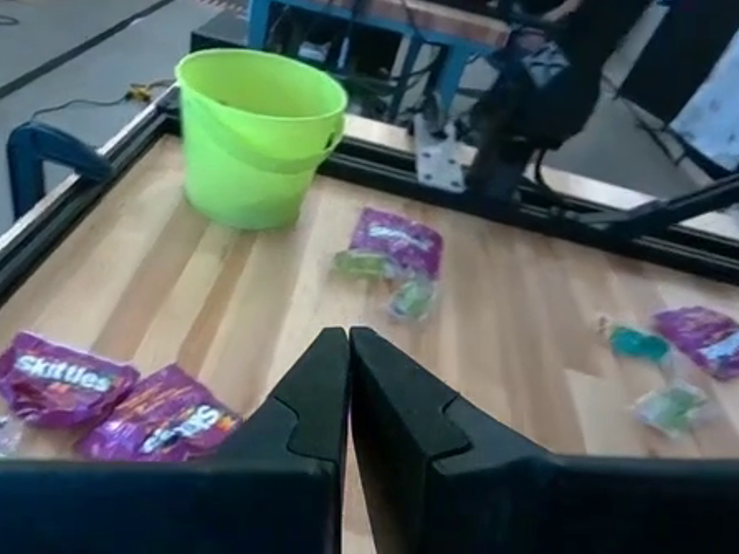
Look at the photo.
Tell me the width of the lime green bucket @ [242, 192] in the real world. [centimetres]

12.9 cm

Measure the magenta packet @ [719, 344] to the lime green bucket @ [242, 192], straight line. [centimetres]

43.6 cm

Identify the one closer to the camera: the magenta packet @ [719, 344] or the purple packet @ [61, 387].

the purple packet

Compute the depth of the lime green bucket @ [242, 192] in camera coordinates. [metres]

0.451 m

